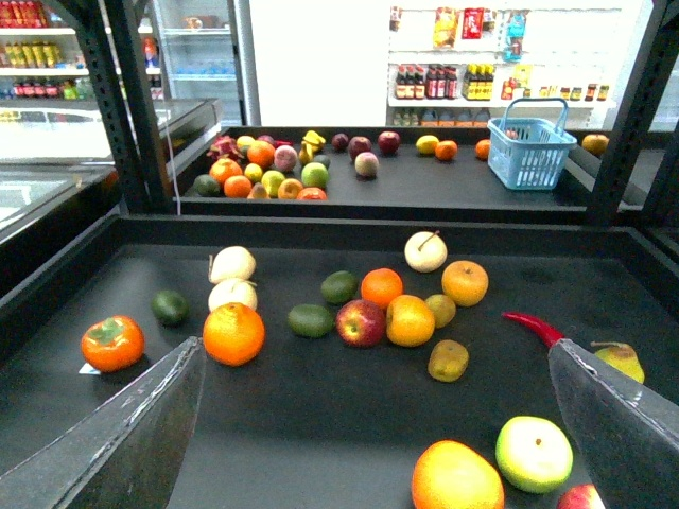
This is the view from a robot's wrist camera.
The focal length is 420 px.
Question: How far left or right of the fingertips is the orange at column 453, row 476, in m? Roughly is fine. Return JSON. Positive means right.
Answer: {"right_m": 0.11}

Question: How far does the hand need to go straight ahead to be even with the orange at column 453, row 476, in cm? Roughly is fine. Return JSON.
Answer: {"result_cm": 19}

